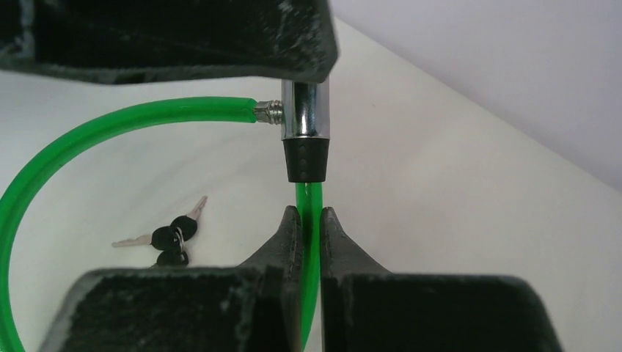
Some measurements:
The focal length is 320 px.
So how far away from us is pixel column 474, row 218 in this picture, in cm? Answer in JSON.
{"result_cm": 37.4}
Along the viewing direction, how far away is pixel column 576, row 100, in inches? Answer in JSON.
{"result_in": 18.2}
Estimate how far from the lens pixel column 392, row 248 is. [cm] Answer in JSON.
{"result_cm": 32.3}
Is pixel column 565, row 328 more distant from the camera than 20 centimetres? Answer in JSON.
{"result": true}
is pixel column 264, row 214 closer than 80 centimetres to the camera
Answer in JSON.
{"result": true}
